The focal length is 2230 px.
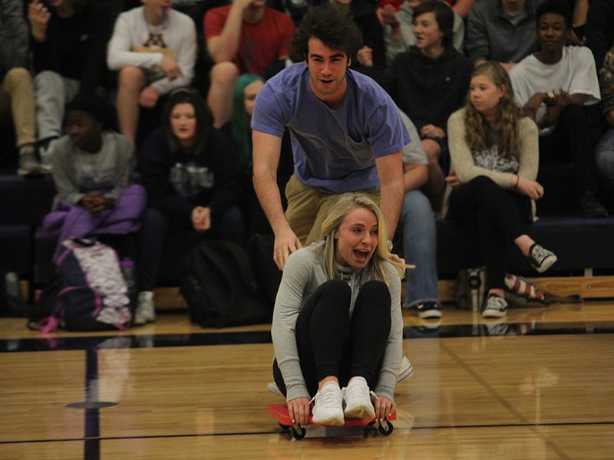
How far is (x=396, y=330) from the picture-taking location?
7.17 m

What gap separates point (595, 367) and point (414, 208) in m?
3.04

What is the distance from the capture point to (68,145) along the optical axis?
12.1 meters

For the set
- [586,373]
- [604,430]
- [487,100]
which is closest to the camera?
[604,430]

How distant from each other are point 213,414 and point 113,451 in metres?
0.99

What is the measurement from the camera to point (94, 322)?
1119 centimetres

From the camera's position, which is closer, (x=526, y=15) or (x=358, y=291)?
(x=358, y=291)

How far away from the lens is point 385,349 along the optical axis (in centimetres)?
716

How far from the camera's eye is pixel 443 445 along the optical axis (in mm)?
6815

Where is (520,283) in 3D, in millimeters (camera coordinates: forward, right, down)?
(11928, 1142, 285)

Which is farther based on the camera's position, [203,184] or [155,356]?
[203,184]

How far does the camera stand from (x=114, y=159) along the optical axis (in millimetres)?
12198

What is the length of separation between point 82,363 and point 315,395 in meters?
2.76

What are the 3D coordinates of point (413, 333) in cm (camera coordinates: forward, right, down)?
(1069, 51, 49)

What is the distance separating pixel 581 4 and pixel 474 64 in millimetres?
1379

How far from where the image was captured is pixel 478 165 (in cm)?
1212

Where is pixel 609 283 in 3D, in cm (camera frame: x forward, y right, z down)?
(1237, 168, 30)

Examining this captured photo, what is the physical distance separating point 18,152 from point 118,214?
167cm

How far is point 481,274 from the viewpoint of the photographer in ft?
39.2

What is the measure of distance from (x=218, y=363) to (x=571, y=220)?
11.7 ft

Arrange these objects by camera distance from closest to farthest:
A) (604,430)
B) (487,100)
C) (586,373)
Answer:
1. (604,430)
2. (586,373)
3. (487,100)

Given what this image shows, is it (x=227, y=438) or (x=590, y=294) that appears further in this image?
(x=590, y=294)

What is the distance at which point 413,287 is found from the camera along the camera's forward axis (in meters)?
11.7
